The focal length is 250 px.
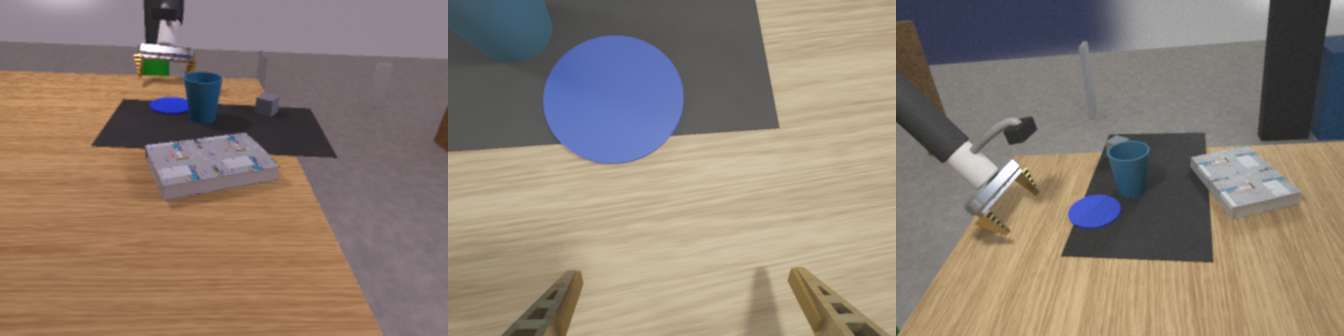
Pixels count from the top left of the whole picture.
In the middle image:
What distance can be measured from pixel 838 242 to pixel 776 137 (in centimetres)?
7.6

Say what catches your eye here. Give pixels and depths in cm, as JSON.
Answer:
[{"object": "coaster", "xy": [613, 99], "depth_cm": 16.2}]

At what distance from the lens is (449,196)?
0.150 meters

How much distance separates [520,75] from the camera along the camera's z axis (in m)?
0.167

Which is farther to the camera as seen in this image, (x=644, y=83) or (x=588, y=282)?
(x=644, y=83)

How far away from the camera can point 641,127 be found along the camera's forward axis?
15.9cm

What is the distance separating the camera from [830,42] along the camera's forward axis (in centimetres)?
18.5

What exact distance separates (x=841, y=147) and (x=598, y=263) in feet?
0.572

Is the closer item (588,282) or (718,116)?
(588,282)

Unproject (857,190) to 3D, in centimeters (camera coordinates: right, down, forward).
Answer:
(12.1, 1.5, 16.2)

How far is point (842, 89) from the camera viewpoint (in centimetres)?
17.7

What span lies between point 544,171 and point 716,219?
0.366 feet

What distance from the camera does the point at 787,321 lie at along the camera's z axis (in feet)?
0.470

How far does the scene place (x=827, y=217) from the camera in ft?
0.515

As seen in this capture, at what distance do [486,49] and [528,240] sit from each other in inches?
4.76

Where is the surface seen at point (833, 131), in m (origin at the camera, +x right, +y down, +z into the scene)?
(0.111, -0.025, 0.170)

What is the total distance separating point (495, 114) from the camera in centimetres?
16.1
